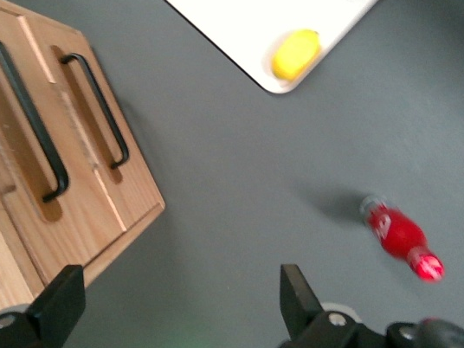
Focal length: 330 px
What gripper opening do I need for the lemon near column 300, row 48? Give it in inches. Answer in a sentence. Side to side, the width of the lemon near column 300, row 48 is about 1.8 in.
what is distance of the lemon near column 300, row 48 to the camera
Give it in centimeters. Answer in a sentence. The range from the camera to the lemon near column 300, row 48 is 46.8 cm.
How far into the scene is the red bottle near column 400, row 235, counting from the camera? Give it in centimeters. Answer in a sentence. The distance from the camera to the red bottle near column 400, row 235 is 41.0 cm.
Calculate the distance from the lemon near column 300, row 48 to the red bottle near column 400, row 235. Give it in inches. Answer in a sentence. The real-world distance between the lemon near column 300, row 48 and the red bottle near column 400, row 235 is approximately 11.0 in.
